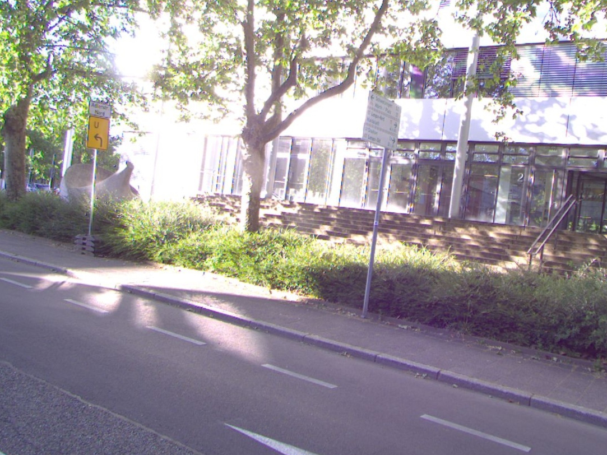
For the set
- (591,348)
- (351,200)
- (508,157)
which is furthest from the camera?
(351,200)

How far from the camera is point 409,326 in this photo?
8803 millimetres

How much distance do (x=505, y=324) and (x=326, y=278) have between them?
11.3ft

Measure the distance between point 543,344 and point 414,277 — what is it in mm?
2539

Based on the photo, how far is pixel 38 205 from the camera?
1597 cm

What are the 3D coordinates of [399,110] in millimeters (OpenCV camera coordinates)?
(1636, -1901, 9194)

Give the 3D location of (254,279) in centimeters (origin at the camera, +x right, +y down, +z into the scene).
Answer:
(-92, 97, 1100)

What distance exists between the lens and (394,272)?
9615 mm

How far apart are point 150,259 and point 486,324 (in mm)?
7876

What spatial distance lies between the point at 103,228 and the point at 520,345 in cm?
1028

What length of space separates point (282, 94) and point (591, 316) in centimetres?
753

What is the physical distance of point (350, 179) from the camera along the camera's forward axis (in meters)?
26.3

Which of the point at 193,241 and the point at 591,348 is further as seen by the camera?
the point at 193,241

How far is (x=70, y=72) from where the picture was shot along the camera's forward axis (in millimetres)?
19047

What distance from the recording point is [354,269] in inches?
397

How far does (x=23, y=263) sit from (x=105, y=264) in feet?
5.11

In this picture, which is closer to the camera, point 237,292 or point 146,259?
point 237,292

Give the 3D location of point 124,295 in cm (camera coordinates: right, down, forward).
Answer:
(-297, 110, 973)

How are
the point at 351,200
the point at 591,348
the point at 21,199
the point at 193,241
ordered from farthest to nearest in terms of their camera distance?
1. the point at 351,200
2. the point at 21,199
3. the point at 193,241
4. the point at 591,348

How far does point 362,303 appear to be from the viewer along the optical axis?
9.51m

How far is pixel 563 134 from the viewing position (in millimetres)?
19512

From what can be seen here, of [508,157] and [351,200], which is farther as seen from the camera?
[351,200]

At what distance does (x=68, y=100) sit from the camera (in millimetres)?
19347
